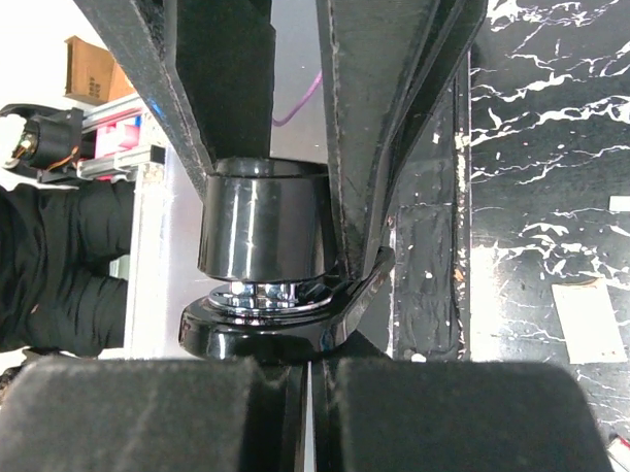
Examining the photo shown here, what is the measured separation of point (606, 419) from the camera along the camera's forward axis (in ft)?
1.098

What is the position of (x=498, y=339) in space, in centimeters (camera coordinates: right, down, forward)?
(17.7, 10.0, 38.7)

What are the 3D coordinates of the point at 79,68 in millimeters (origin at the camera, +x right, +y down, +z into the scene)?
(-1144, -815, 1947)

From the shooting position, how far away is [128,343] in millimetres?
738

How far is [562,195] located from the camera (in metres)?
0.367

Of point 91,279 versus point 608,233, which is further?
point 91,279

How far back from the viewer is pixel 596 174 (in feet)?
1.161

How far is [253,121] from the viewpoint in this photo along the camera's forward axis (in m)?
0.105

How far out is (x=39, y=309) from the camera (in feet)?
2.715

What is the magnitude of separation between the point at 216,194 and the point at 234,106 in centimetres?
2.7

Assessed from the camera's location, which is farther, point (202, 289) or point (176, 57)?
point (202, 289)

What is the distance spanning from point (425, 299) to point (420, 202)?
4.16 inches

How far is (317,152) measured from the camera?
20.83 inches

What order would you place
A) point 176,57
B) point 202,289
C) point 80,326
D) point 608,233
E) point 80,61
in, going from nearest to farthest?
point 176,57
point 608,233
point 202,289
point 80,326
point 80,61

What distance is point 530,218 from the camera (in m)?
0.381

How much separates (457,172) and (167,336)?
0.525 m

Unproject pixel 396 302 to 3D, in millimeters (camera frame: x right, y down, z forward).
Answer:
(91, 74, 451)

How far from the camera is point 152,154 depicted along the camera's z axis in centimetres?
70.5

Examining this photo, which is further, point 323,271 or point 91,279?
point 91,279

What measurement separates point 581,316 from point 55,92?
2404 millimetres

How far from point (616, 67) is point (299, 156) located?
0.347 meters

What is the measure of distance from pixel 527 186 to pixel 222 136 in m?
0.369

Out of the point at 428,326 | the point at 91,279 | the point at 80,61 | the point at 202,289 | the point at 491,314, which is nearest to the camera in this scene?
the point at 491,314
